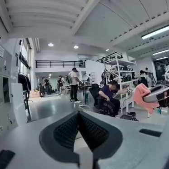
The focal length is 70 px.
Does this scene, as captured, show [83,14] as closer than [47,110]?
Yes

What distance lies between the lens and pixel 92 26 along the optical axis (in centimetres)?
169.9

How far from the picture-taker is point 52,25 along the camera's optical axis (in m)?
1.412

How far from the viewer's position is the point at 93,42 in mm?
2325

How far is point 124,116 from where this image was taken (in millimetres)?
1704

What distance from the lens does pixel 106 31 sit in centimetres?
201.2

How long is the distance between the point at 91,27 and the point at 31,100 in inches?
173.30

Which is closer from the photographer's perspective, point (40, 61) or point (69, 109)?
point (69, 109)

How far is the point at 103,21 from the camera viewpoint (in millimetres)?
1506

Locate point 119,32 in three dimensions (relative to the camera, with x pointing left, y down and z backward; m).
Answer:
(-1.385, -1.919, -2.084)

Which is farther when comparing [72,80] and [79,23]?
[72,80]

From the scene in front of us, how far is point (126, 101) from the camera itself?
7.037ft

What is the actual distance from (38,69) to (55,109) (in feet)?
15.483

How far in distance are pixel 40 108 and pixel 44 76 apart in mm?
4196

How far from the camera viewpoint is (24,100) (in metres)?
1.860

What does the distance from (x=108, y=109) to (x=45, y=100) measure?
3399 mm

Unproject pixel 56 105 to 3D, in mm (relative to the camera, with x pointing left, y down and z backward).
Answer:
(1158, 913, -2701)

